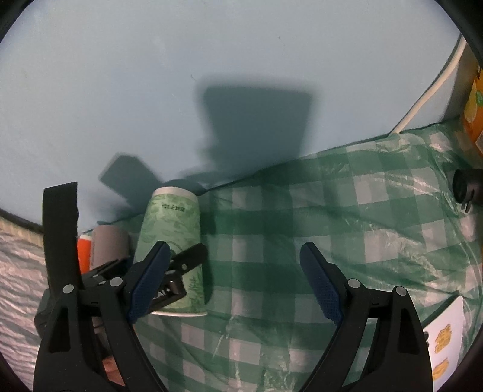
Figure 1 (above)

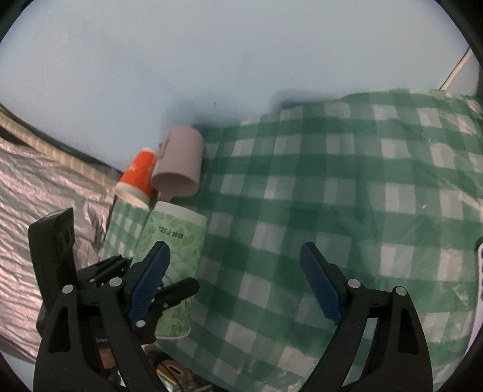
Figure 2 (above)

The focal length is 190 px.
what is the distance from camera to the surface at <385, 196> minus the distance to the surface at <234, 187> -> About -0.111 meters
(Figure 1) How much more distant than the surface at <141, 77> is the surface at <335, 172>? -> About 0.077 meters
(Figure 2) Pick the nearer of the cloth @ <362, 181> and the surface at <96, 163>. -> The cloth @ <362, 181>
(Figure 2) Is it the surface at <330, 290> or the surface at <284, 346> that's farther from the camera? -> The surface at <284, 346>
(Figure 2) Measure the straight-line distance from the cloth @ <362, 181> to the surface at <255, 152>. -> About 0.143 meters
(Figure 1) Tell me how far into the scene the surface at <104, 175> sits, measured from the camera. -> About 0.195 meters
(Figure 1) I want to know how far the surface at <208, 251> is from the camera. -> About 0.212 meters
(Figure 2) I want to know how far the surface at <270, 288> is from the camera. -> About 0.170 meters
